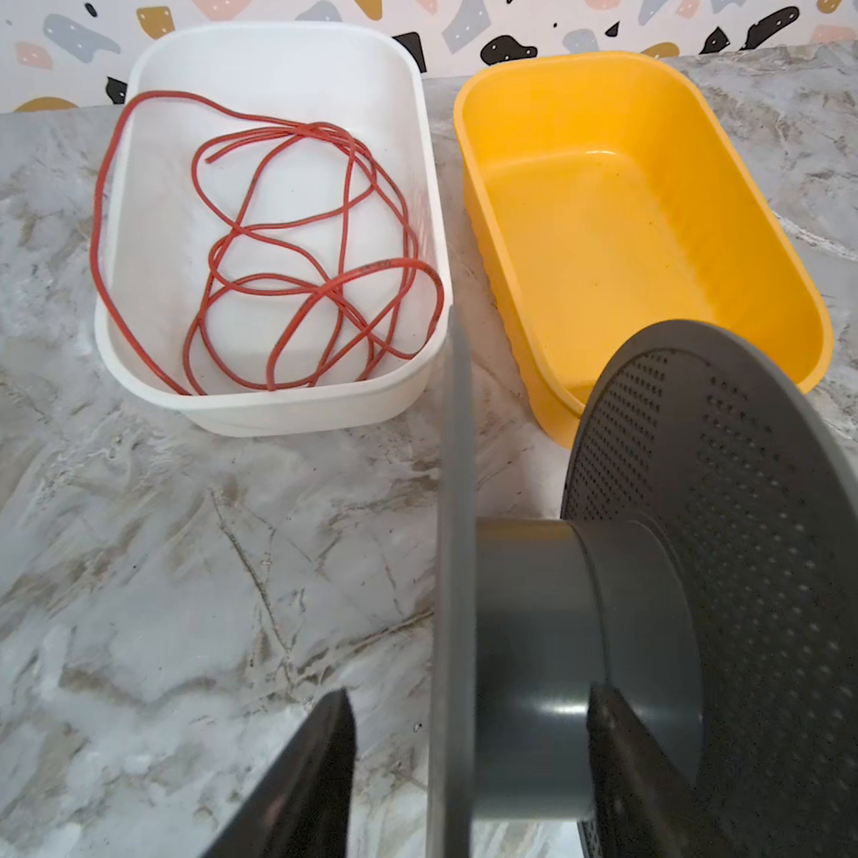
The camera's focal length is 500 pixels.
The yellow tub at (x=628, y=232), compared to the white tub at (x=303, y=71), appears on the right side in the image.
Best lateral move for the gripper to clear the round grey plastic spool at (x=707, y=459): left.
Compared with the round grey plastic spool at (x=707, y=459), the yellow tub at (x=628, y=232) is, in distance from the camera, farther.
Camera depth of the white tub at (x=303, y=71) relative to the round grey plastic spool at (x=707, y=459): farther.
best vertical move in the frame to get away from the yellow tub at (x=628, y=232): down
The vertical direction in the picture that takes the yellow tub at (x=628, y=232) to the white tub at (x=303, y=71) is up.
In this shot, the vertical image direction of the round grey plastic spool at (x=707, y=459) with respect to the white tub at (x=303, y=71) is down.
